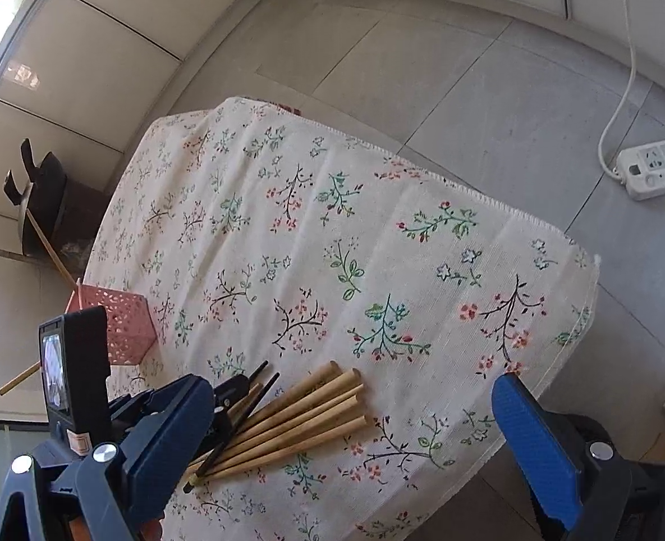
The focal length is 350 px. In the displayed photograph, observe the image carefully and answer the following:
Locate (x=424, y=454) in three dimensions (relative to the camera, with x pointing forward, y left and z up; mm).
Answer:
(187, -56, -114)

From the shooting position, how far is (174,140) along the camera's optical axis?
1.408 ft

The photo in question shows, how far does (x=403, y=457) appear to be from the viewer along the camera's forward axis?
7.60 inches

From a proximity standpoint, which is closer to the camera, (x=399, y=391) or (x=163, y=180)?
(x=399, y=391)

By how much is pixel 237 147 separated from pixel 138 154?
281 millimetres

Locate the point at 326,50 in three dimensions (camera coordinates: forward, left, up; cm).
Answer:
(71.4, 2.3, 52.9)

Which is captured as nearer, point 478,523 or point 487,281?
point 487,281

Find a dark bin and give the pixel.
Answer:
(46, 199)

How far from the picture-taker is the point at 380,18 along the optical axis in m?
0.651

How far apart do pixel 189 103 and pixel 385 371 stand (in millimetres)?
1181

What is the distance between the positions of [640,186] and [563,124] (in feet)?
0.511

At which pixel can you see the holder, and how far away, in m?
(128, 328), 0.344 m

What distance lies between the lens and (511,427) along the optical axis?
86mm

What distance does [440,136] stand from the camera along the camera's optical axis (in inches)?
20.18

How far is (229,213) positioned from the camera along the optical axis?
0.328 m

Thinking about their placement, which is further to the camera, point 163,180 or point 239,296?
point 163,180

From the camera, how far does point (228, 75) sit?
93.8 centimetres

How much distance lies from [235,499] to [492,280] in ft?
0.938

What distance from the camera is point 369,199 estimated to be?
24.5 cm
